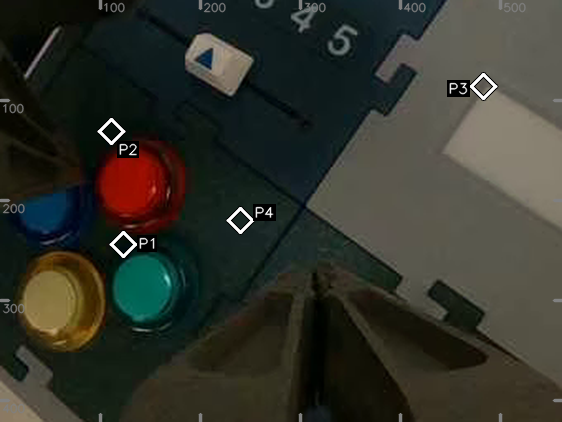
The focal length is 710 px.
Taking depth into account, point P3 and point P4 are 0.084 meters apart.
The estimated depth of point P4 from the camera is 0.222 meters.
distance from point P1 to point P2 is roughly 0.038 meters
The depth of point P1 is 0.232 meters.
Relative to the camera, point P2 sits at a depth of 0.235 meters.
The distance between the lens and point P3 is 0.207 meters.
